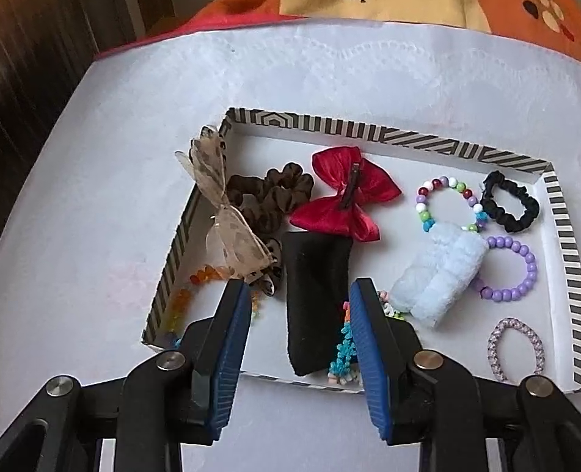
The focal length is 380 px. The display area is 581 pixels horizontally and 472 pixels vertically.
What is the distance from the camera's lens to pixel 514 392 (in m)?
0.071

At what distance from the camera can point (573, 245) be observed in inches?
10.26

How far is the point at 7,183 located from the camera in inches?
15.90

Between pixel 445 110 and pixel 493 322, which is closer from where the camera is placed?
pixel 493 322

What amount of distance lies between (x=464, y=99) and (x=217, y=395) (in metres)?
0.382

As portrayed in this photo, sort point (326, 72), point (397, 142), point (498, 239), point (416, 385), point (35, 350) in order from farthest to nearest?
point (326, 72), point (397, 142), point (498, 239), point (35, 350), point (416, 385)

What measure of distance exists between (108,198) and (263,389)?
0.222 metres

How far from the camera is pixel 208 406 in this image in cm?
7.2

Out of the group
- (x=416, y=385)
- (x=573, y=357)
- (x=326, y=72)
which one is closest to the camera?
(x=416, y=385)

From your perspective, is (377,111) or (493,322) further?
(377,111)

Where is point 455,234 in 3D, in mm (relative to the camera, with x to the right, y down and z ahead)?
(125, 1, 266)

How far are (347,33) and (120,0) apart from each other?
47.8cm

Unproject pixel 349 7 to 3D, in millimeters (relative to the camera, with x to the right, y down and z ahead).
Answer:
(69, -269, 381)

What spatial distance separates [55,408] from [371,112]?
13.94 inches

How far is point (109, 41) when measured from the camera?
1.861 feet

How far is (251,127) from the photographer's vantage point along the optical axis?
1.149 ft

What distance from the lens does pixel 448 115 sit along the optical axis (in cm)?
34.6

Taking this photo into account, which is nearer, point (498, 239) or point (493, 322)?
point (493, 322)

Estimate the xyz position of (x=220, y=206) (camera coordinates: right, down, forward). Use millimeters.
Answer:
(-53, -22, 280)

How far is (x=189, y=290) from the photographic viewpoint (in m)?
0.280

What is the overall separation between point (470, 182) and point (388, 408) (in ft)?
1.035

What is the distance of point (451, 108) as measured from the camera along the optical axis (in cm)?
34.7
